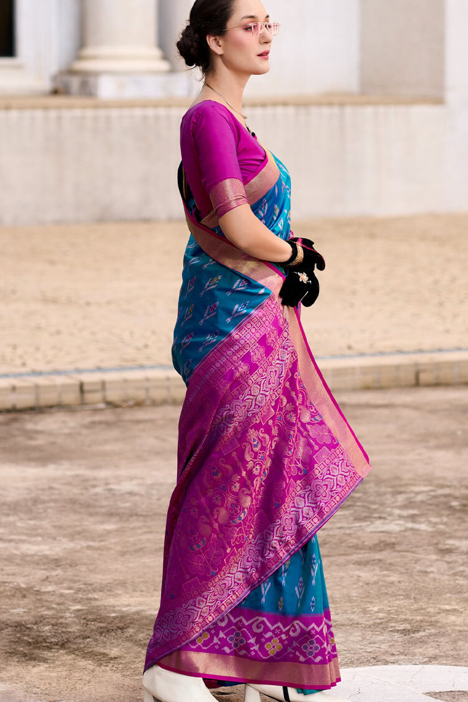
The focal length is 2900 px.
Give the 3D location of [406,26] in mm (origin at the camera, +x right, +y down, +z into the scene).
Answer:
(2060, -3870, 34576)

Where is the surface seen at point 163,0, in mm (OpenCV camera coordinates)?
(-840, -4194, 34662)

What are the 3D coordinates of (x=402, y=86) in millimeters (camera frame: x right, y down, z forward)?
(2044, -3212, 35200)

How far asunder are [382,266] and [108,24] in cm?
997

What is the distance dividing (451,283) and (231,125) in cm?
1605

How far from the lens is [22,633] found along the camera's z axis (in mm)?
8246

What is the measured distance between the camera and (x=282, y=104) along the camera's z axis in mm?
30264

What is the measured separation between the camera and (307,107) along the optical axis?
30321 mm

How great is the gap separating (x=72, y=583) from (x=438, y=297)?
12.3 m

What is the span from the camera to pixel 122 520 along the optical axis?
10.7 m

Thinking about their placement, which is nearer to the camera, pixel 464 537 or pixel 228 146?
pixel 228 146

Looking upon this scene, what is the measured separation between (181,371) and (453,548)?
2996 millimetres

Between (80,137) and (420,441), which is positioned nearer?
(420,441)

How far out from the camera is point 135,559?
973cm

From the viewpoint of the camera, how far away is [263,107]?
30179 mm

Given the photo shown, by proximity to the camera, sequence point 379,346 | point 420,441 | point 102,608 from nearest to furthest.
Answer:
point 102,608, point 420,441, point 379,346

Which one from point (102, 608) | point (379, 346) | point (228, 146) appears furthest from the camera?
point (379, 346)

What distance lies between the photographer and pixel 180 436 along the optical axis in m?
6.99

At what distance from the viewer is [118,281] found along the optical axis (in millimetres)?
22619

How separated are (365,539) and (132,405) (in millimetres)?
5103

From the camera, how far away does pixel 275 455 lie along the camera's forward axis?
689 cm

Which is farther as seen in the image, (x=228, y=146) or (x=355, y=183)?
(x=355, y=183)

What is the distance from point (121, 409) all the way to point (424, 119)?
56.8 ft
